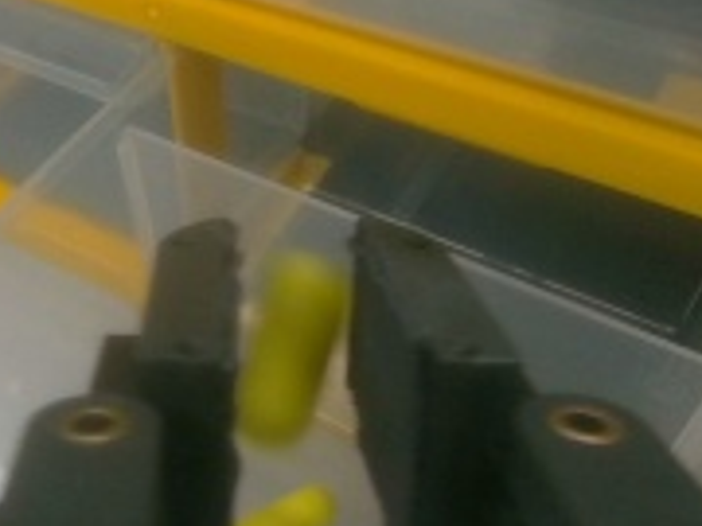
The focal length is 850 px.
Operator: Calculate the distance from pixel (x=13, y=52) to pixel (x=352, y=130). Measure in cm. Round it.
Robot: 8 centimetres.
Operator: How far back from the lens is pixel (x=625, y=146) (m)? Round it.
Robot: 0.14 metres.
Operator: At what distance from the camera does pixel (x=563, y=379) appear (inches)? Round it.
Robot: 6 inches.
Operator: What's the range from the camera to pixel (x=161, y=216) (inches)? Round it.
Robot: 7 inches.
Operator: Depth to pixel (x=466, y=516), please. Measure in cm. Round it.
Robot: 8 centimetres.
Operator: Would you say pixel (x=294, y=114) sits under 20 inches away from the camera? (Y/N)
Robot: Y.
